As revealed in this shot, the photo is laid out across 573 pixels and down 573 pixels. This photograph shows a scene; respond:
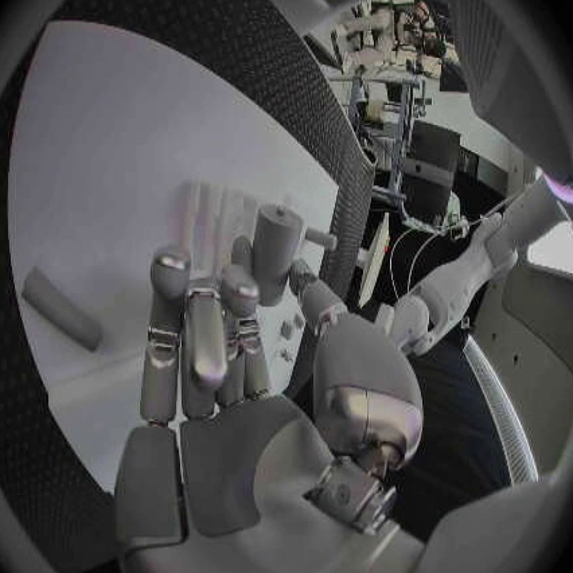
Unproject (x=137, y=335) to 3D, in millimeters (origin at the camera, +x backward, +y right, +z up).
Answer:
(-98, -103, -27)

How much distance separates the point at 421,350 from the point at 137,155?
0.49 metres

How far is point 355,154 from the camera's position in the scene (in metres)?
0.35

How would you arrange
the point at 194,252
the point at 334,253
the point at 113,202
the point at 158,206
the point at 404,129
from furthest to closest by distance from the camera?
the point at 404,129
the point at 334,253
the point at 194,252
the point at 158,206
the point at 113,202

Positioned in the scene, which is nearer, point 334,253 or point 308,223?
point 308,223

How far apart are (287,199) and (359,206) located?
37.2 cm

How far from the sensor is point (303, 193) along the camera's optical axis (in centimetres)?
21.7

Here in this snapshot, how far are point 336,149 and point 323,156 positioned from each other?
0.174 feet

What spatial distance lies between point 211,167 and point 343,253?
40.1 centimetres

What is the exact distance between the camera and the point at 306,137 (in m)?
0.19

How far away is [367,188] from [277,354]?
49.0cm

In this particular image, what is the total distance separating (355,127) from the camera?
957mm

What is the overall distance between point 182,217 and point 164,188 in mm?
20

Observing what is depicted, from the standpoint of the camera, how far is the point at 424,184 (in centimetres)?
90.6

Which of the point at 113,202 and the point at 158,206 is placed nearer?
the point at 113,202

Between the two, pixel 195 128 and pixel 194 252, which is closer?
pixel 195 128

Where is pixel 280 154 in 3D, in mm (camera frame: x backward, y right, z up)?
(-163, -4, 106)

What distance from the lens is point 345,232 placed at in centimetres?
41.6

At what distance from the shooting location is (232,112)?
10.8cm

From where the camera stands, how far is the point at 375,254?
49.56 inches

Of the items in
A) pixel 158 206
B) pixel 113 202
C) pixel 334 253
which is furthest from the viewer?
pixel 334 253

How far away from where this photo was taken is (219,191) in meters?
0.12

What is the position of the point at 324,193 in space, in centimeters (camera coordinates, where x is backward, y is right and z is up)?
(-26.8, 6.1, 11.7)
